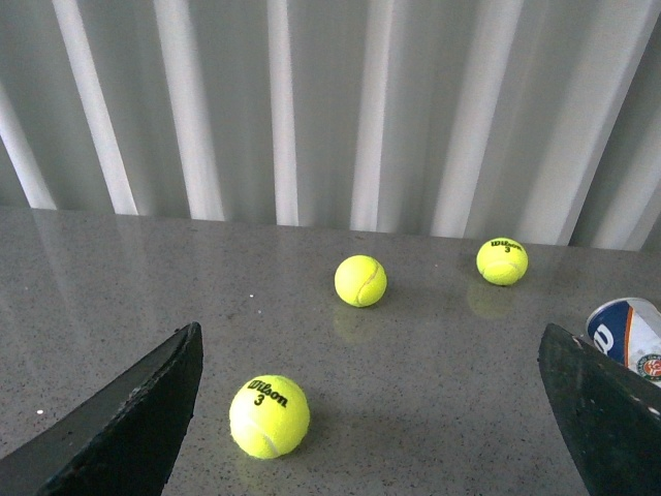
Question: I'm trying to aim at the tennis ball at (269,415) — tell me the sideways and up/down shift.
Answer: left 0.058 metres, down 0.207 metres

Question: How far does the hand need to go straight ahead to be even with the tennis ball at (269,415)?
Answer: about 0.143 metres

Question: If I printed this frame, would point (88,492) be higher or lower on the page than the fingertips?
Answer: lower

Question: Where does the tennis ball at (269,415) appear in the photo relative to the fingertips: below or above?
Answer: below

